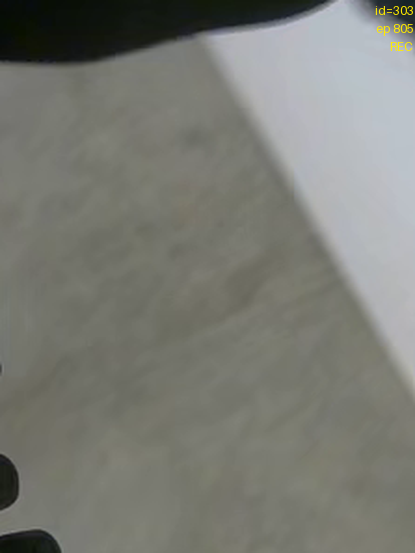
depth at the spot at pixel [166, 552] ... 666 mm
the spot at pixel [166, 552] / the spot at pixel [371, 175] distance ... 389 mm
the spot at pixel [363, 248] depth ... 704 mm
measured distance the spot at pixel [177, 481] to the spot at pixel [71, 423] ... 117 mm
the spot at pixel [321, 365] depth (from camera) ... 741 mm
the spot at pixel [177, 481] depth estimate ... 691 mm
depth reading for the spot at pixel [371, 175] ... 630 mm
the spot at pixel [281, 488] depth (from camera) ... 692 mm
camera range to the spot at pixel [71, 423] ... 708 mm
